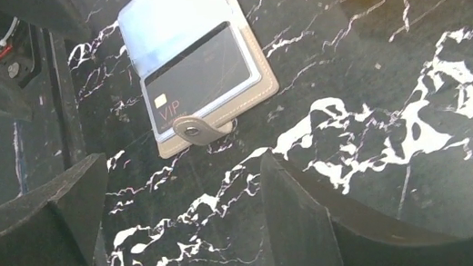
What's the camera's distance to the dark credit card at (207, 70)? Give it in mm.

289 mm

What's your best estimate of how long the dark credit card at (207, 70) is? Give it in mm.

84 mm

